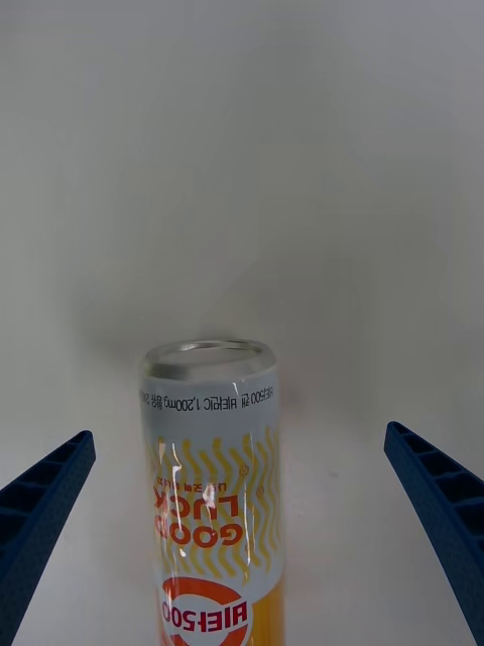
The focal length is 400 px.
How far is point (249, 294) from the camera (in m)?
0.172
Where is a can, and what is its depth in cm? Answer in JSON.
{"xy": [211, 431], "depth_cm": 12.8}
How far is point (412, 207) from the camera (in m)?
0.154
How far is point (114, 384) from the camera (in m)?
0.190
